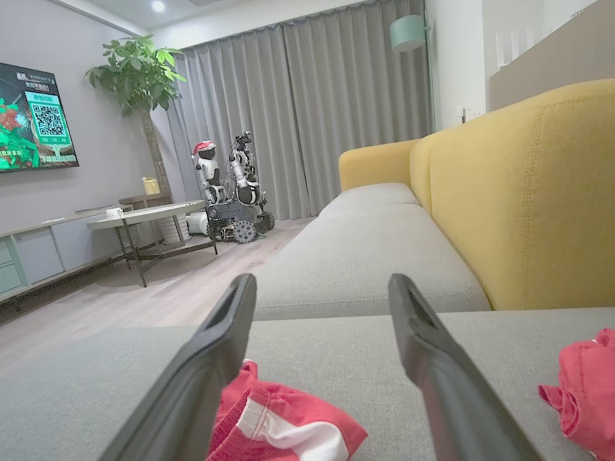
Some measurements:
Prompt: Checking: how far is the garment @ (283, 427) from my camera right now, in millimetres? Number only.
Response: 232

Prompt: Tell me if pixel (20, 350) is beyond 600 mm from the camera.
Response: yes

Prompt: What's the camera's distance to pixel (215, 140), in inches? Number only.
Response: 160.3

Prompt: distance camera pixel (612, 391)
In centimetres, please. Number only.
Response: 23.1

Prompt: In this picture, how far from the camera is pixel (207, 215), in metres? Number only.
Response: 3.353

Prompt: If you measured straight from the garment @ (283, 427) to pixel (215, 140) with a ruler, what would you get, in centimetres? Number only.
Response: 415.9

